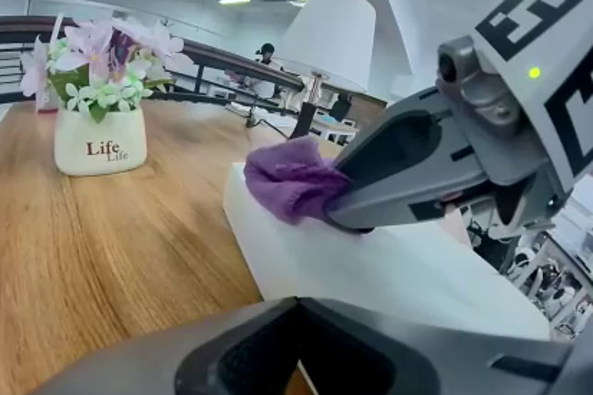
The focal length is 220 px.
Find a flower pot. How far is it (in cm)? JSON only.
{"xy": [106, 150], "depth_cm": 21.2}
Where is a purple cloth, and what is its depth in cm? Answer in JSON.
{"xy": [289, 177], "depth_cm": 14.4}
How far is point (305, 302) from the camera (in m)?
0.101
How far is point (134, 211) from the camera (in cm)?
19.2
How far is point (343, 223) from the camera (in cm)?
15.2
